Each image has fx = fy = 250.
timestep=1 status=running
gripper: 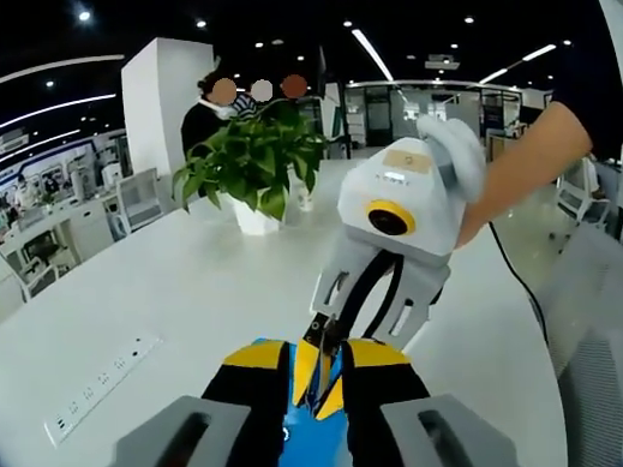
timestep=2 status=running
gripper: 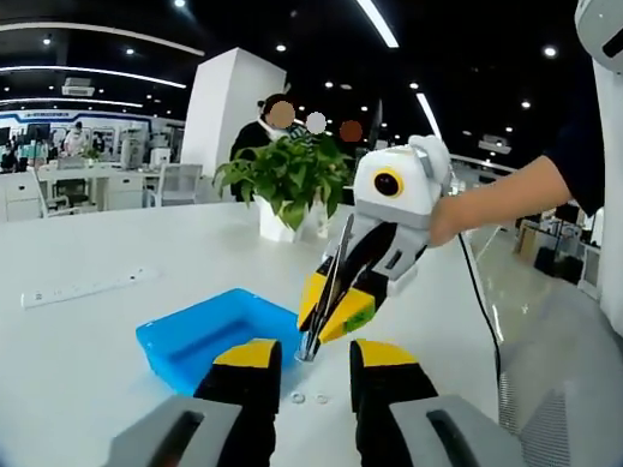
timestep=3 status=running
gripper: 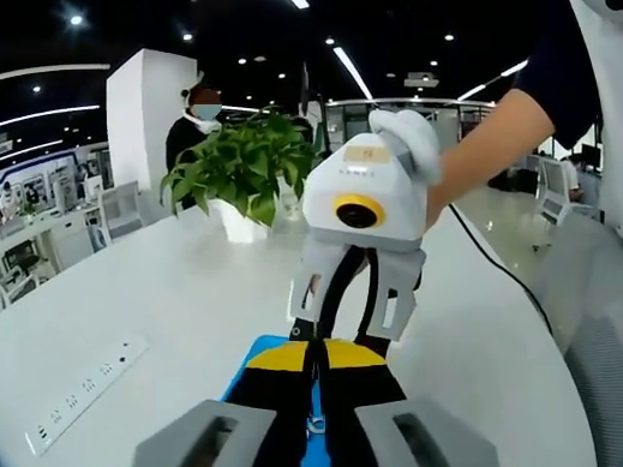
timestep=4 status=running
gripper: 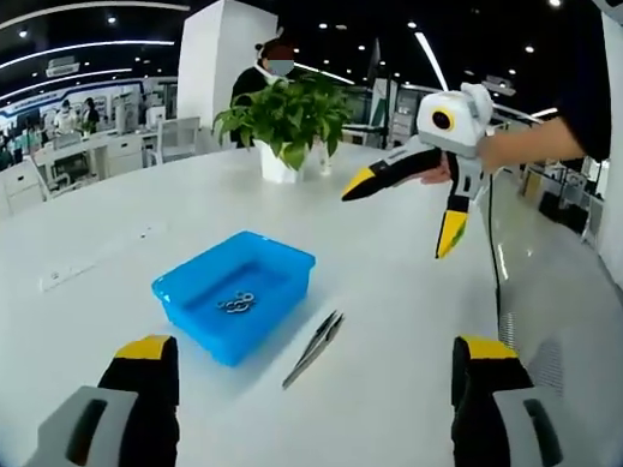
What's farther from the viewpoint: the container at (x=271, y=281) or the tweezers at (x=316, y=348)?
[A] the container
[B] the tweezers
A

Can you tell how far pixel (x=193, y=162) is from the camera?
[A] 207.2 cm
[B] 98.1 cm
B

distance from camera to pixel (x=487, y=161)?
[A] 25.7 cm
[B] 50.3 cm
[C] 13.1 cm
A

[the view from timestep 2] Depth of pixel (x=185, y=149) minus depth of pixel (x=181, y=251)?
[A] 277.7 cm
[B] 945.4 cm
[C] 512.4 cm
A

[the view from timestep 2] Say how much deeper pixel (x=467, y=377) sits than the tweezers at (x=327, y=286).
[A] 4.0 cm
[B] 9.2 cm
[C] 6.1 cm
C

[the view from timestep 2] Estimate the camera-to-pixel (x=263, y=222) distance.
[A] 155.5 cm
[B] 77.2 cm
B

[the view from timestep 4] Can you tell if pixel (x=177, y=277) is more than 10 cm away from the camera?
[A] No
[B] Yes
B

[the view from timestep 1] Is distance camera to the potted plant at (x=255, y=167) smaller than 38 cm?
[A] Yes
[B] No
B

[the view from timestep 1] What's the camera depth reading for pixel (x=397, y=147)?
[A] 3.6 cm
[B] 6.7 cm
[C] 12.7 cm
C

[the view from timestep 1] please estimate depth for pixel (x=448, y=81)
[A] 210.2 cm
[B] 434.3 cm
B

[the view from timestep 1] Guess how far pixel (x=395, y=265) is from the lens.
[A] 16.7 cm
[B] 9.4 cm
A

